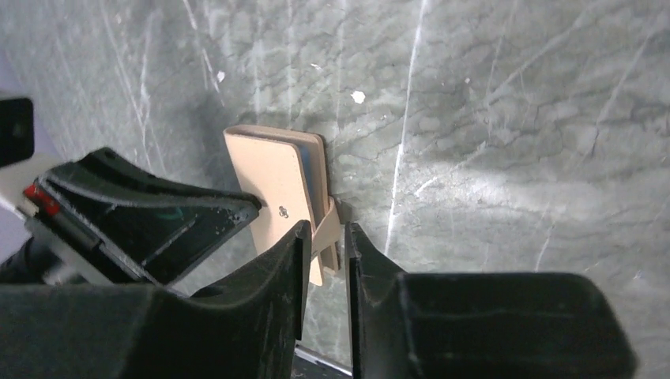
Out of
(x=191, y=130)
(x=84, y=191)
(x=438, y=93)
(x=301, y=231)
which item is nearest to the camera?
(x=301, y=231)

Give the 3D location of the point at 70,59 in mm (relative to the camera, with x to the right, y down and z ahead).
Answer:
(-300, -142, 376)

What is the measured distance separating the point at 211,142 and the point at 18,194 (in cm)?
12.1

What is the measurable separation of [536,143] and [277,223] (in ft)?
0.543

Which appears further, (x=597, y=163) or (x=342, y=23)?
(x=342, y=23)

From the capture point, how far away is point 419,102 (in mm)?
158

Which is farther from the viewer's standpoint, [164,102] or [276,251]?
[164,102]

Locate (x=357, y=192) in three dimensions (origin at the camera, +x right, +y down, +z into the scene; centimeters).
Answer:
(1.0, 0.3, 20.4)

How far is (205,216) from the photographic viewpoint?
0.228 meters

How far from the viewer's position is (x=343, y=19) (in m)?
0.163

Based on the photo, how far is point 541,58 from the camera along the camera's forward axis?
123 mm

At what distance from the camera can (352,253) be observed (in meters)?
0.104

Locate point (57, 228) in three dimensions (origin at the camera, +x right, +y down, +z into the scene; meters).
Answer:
(-0.172, 0.025, 0.205)

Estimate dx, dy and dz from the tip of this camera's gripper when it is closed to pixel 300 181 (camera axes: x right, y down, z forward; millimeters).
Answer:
(-18, -23, 50)

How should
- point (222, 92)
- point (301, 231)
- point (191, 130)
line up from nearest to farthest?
1. point (301, 231)
2. point (222, 92)
3. point (191, 130)

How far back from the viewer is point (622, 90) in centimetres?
11.4

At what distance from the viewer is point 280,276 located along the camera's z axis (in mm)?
85

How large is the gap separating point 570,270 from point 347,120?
0.418 ft

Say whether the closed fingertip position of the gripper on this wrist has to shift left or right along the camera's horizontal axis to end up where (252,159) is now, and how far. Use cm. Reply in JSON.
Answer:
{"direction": "left", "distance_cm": 5.1}

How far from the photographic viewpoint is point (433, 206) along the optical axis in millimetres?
177

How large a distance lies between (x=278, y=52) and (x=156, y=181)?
5.10 inches

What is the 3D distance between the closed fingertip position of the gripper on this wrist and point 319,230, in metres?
0.066

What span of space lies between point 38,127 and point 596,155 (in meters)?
0.739

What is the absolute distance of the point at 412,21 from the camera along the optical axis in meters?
0.145

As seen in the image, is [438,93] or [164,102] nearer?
[438,93]

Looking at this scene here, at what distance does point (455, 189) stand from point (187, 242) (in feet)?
0.570

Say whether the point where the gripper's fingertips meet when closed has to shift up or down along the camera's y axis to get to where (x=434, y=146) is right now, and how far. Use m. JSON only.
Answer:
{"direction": "up", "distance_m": 0.038}
